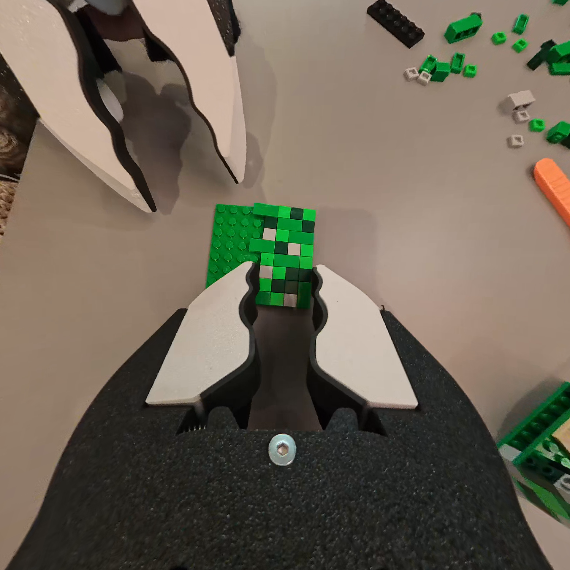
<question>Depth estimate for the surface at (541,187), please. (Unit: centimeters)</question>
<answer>16.6 cm</answer>
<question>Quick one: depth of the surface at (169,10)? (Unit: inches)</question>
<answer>3.7 in</answer>
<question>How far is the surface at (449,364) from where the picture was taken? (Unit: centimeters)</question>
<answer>14.4 cm</answer>
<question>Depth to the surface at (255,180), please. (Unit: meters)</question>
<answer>0.164 m</answer>
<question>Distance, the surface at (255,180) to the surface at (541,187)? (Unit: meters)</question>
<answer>0.199 m</answer>
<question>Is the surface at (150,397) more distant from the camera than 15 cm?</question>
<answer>no</answer>
